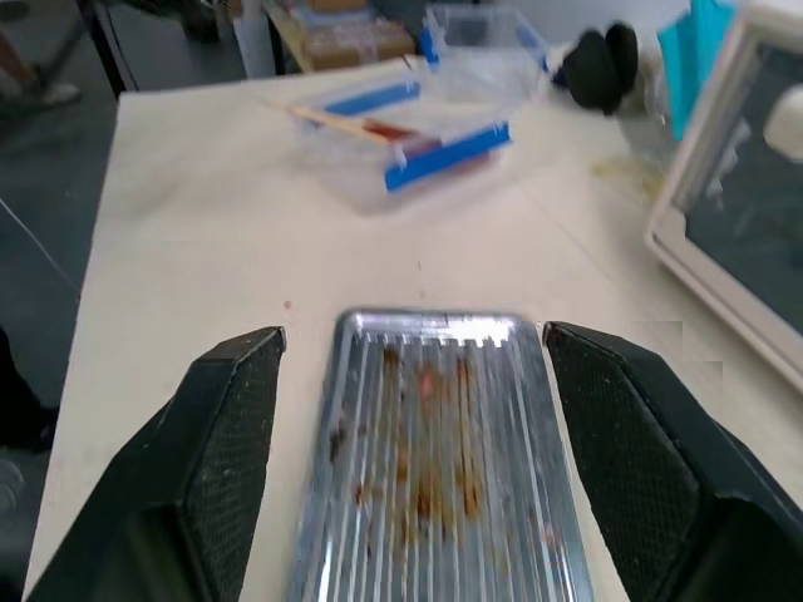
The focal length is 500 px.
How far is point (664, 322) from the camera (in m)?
0.36
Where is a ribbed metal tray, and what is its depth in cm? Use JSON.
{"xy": [439, 501], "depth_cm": 26.0}
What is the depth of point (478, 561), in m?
0.24
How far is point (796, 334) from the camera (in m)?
0.29
